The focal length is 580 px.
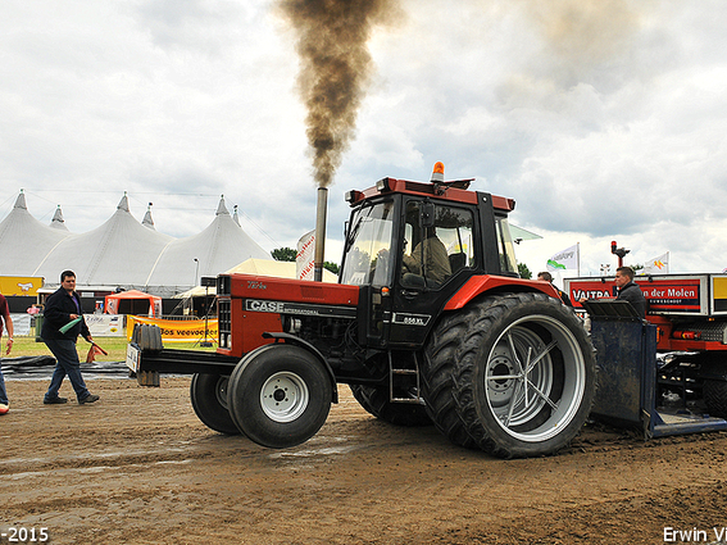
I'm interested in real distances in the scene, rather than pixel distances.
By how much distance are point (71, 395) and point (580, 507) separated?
7.01 meters

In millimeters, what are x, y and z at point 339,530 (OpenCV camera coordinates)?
(-139, 1466, 3270)

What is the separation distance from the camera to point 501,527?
11.1 feet

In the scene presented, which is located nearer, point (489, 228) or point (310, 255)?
point (489, 228)

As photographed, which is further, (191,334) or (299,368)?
(191,334)

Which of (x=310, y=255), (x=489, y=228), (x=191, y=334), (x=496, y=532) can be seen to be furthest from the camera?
(x=191, y=334)

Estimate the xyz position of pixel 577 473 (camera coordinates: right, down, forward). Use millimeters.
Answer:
(1665, 1567, 4497)

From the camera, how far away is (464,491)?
13.2 feet

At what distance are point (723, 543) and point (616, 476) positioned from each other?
3.89ft

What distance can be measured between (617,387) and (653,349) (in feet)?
1.72

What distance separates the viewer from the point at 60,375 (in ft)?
23.8

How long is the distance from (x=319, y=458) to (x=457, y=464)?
1.14 metres

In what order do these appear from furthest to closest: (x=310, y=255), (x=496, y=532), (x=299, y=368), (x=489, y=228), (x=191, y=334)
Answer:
(x=191, y=334)
(x=310, y=255)
(x=489, y=228)
(x=299, y=368)
(x=496, y=532)

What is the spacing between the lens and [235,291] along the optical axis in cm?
476

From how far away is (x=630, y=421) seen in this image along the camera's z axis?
18.5ft

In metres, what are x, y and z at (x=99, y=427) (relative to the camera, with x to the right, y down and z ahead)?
(-2.72, 1.60, 5.89)

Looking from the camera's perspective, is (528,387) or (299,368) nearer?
(299,368)

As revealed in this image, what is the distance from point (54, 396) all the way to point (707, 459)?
285 inches

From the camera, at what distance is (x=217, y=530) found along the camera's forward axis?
3.22 m

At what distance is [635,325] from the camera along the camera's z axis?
5670mm

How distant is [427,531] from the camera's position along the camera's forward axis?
10.8ft

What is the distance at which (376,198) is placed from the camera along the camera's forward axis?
17.3 ft

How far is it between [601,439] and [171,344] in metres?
12.2
